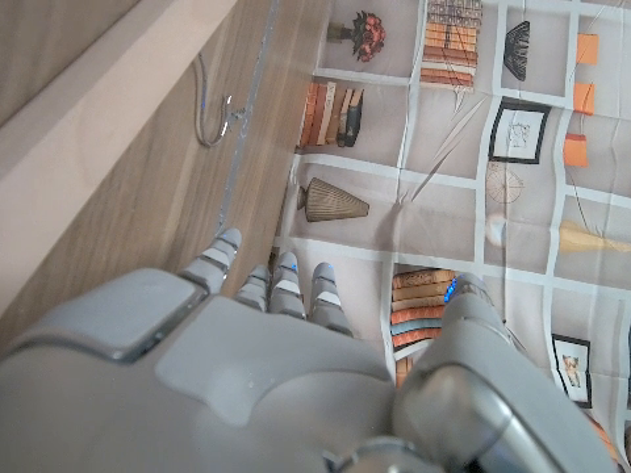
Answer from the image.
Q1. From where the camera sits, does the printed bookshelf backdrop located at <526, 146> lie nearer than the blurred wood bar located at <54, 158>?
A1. No

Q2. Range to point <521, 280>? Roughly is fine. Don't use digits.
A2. Five hundred six millimetres

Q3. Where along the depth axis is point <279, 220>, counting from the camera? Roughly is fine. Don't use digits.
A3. Five hundred thirty millimetres

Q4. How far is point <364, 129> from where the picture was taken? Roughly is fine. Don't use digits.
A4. Five hundred fifty-six millimetres

